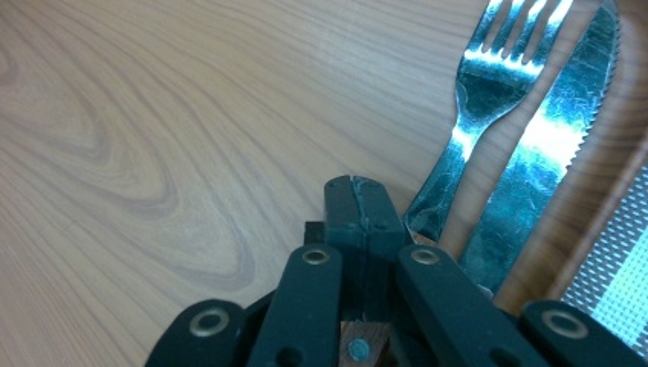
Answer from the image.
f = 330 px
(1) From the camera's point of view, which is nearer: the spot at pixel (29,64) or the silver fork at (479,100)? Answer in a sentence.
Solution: For the spot at pixel (29,64) versus the silver fork at (479,100), closer to the camera is the silver fork at (479,100).
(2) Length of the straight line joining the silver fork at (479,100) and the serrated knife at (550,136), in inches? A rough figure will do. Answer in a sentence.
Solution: The real-world distance between the silver fork at (479,100) and the serrated knife at (550,136) is approximately 1in.
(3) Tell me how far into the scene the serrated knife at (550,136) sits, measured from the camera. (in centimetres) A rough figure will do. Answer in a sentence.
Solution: The serrated knife at (550,136) appears at a camera distance of 10cm.
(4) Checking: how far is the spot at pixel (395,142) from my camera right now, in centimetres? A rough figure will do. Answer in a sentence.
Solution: The camera sees the spot at pixel (395,142) at a depth of 11cm.
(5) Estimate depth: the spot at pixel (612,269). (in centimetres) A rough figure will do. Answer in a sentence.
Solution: The camera sees the spot at pixel (612,269) at a depth of 9cm.
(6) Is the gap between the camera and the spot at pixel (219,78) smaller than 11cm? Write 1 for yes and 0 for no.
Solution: 0
